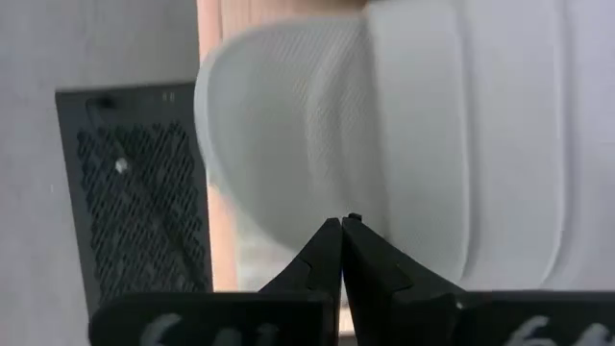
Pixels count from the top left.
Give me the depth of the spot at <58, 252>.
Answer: 109.8 cm.
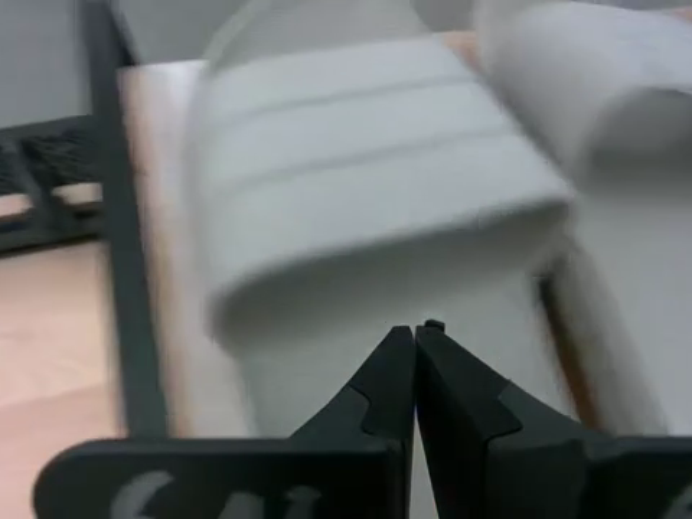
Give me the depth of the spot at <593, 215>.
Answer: 13.3 cm.
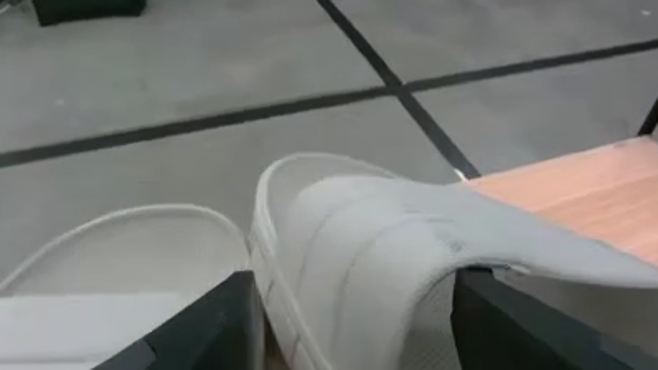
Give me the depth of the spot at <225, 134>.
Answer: 185.7 cm.
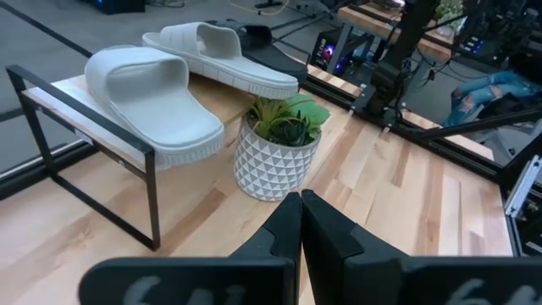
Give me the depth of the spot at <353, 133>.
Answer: 71.0 cm.
